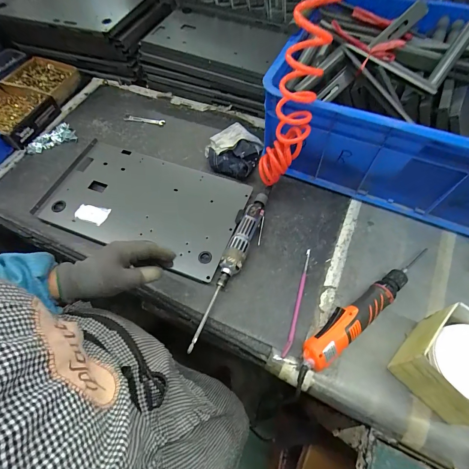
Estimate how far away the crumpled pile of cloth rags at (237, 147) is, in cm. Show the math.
Edge pixels: (210, 137), (253, 170)
Physical span across the view: about 12.2 cm
Span in the image = sqrt((253 - 210)^2 + (170 - 137)^2) = 54 px
Focal length: about 280 px
Distance = focal length * physical span / span in the image = 280 * 12.2 / 54 = 63.3 cm
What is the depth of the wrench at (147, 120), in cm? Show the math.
Edge pixels: (124, 117), (165, 123)
Physical span across the view: about 10.4 cm
Span in the image = sqrt((165 - 124)^2 + (123 - 117)^2) = 41 px
Distance = focal length * physical span / span in the image = 280 * 10.4 / 41 = 71.0 cm
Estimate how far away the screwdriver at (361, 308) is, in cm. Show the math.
Edge pixels: (307, 367), (426, 248)
Physical span across the view: about 27.7 cm
Span in the image = sqrt((426 - 307)^2 + (367 - 248)^2) = 168 px
Distance = focal length * physical span / span in the image = 280 * 27.7 / 168 = 46.2 cm
